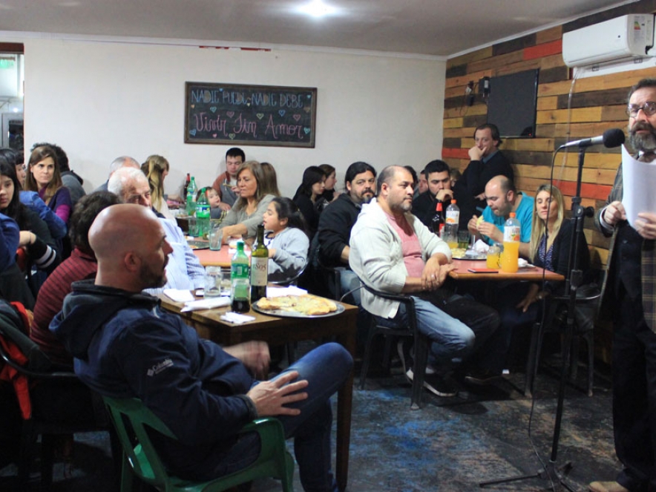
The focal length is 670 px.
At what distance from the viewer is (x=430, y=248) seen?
13.4ft

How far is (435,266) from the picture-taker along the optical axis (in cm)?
374

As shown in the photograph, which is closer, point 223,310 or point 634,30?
point 223,310

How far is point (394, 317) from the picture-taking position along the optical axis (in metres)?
3.76

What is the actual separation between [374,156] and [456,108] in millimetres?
1063

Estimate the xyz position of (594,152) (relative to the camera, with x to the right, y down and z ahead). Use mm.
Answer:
(1970, -693, 5025)

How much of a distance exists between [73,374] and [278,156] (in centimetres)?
561

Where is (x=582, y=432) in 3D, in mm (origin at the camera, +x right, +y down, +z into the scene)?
(1314, 960, 3497)

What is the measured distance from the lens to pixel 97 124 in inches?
289

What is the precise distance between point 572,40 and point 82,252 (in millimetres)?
4285

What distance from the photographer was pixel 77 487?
2.70m

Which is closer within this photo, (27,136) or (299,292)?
(299,292)

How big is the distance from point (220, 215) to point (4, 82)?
5.60 metres

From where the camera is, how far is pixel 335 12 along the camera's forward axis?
562 centimetres

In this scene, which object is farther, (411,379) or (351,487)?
(411,379)

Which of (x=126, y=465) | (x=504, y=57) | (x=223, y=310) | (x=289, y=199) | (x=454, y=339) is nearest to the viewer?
(x=126, y=465)

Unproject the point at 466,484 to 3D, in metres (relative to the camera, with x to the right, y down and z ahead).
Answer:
(0.59, 1.01, 2.86)

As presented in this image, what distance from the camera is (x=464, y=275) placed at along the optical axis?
3843mm

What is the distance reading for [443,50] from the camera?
741cm

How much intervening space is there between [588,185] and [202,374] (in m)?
4.02

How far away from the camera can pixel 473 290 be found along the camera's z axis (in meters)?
4.80

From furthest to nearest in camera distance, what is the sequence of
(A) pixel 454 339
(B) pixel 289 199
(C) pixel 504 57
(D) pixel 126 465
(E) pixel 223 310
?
(C) pixel 504 57 > (B) pixel 289 199 > (A) pixel 454 339 > (E) pixel 223 310 > (D) pixel 126 465

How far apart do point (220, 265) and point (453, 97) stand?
474 cm
